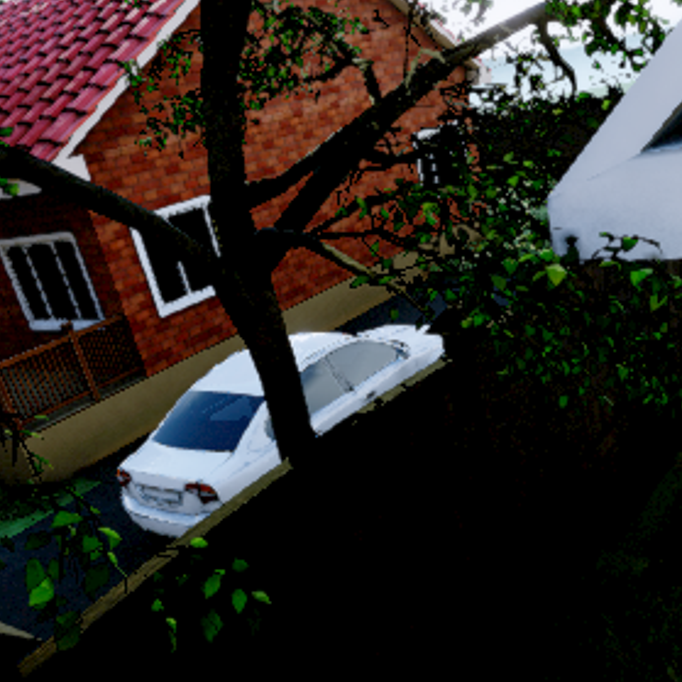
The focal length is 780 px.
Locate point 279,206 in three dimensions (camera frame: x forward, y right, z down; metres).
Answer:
(13.39, -0.94, -2.14)

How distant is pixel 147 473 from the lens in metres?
7.41

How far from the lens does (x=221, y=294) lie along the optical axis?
12.5 ft

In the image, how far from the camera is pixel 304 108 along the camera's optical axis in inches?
545

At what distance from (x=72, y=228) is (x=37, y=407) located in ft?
8.19

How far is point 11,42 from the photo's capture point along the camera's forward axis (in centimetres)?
1506

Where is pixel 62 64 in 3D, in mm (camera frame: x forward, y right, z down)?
(12269, -3931, -3895)

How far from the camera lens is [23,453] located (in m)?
10.1

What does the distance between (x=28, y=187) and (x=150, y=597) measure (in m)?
8.50

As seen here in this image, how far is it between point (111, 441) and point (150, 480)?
150 inches

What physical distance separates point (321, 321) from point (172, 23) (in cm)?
516

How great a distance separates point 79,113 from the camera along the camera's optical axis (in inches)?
414

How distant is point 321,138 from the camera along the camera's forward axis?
14149mm

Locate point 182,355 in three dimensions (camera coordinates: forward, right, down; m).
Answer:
(11.87, -2.28, 0.28)

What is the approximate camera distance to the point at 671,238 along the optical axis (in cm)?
215

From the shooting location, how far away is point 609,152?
7.18 feet
